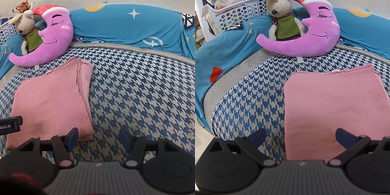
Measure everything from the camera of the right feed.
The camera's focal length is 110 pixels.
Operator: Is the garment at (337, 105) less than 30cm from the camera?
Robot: yes
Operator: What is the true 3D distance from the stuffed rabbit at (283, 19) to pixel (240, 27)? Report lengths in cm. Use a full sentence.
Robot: The real-world distance between the stuffed rabbit at (283, 19) and pixel (240, 27) is approximately 17.7cm.
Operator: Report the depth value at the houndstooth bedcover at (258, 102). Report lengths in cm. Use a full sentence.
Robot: In camera coordinates, the houndstooth bedcover at (258, 102) has a depth of 24.8cm.
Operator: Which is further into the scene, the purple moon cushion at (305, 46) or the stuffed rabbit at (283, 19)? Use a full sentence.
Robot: Comparing the stuffed rabbit at (283, 19) and the purple moon cushion at (305, 46), the more distant object is the stuffed rabbit.
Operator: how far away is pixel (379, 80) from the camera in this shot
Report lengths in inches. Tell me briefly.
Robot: The range from the camera to pixel (379, 80) is 7.5in.
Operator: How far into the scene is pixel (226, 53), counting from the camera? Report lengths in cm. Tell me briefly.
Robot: The distance between the lens and pixel (226, 53) is 31.1cm.
